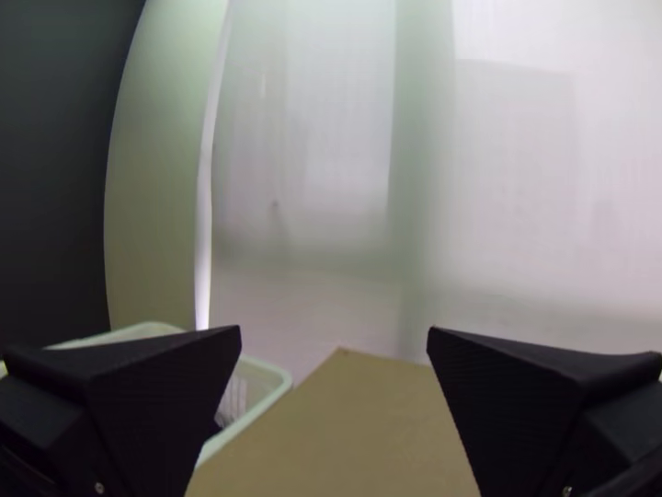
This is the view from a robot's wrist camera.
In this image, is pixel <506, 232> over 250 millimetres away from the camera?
yes
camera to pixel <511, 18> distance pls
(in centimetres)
I'd say 48.1 centimetres.
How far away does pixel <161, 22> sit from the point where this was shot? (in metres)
Roughly 0.825 metres from the viewpoint.
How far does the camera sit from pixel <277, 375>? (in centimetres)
Looks like 52.1 centimetres.
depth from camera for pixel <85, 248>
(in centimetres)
Depth: 91.1 centimetres.
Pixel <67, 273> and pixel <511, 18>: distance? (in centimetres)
Looks like 150.6 centimetres.
